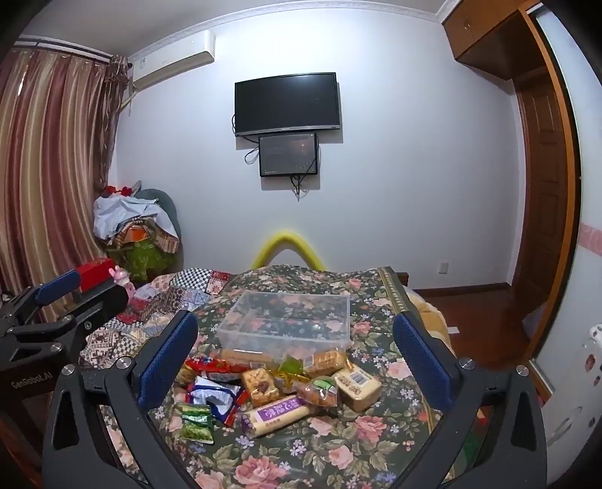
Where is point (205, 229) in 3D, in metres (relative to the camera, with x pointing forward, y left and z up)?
(1.770, 0.707, 0.162)

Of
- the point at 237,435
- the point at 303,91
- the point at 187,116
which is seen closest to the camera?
the point at 237,435

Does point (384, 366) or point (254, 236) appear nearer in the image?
point (384, 366)

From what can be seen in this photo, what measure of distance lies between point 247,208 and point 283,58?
1.212m

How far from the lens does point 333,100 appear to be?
4.308 ft

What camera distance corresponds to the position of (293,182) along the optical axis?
5.192 feet

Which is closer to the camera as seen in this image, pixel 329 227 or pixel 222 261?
pixel 329 227

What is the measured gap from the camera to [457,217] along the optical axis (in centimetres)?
147.7

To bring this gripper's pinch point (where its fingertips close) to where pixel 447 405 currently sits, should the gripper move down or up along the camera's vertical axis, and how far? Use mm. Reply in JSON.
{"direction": "down", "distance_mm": 19}

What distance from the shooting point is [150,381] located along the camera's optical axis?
64 millimetres

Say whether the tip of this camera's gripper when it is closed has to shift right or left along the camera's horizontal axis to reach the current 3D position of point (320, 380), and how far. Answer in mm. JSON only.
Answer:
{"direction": "right", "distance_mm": 37}

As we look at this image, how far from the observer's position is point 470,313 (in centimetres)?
138.5

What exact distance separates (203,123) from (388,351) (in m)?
1.867

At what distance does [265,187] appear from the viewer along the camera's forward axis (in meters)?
1.618

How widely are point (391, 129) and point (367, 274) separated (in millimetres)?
1160

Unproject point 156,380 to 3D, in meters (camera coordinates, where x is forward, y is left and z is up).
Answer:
(0.068, 0.054, -0.051)

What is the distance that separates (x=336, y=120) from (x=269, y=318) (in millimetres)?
1342

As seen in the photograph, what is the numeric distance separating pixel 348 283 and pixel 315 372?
0.454 metres

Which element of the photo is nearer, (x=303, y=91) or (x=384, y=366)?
(x=384, y=366)

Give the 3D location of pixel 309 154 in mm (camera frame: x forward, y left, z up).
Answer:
(1437, -96, 625)

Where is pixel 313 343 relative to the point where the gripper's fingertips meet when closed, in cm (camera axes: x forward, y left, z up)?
(25.9, -3.2, -12.9)

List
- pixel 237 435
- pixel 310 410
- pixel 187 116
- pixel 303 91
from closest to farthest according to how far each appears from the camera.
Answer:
pixel 237 435, pixel 310 410, pixel 303 91, pixel 187 116

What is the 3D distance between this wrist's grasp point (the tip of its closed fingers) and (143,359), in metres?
0.085

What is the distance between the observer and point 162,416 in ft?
0.920

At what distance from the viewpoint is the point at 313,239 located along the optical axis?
5.526 feet

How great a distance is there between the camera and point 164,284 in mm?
1142

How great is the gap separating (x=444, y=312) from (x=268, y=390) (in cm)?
168.0
